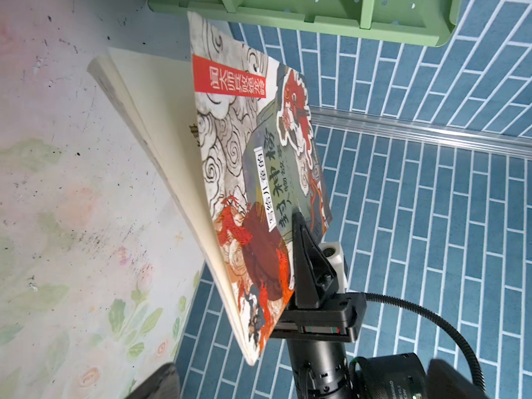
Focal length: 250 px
The fingertips will meet the beast book after a gripper-frame move of 46 millimetres left, 73 millimetres up and 81 millimetres forward.
